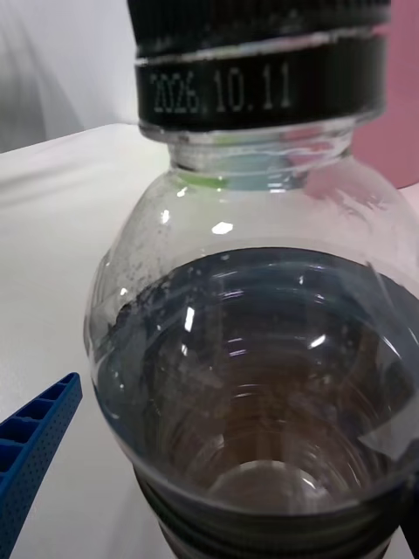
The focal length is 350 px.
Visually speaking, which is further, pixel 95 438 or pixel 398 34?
pixel 398 34

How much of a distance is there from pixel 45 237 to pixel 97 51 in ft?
2.609

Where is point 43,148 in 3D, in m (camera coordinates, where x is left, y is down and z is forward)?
(0.422, -0.346, 0.882)

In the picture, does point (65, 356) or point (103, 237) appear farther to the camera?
point (103, 237)

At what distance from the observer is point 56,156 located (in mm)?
786

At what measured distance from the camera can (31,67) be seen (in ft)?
4.316

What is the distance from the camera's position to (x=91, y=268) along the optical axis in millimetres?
344

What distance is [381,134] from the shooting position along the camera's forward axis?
37.4cm

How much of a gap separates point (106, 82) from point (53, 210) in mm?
684

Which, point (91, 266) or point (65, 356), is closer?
point (65, 356)

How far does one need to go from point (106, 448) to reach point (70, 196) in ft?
1.465

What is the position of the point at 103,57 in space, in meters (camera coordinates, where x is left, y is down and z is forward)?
(0.283, -0.622, 0.938)

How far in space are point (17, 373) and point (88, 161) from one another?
58.7 cm

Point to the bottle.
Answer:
[252, 349]

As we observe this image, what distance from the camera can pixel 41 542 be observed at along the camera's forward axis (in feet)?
0.492

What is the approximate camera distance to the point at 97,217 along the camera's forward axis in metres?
0.453

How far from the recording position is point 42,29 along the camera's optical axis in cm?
112.0

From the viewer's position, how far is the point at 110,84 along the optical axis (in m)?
0.974
